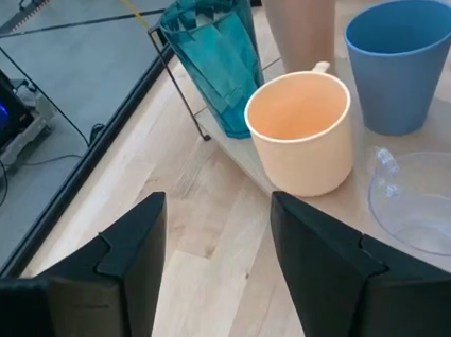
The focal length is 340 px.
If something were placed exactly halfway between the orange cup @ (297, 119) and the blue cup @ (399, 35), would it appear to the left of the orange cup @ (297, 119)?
no
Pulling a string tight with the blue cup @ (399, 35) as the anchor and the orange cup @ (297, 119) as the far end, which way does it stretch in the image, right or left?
left
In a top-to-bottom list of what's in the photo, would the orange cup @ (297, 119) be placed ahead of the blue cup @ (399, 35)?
no
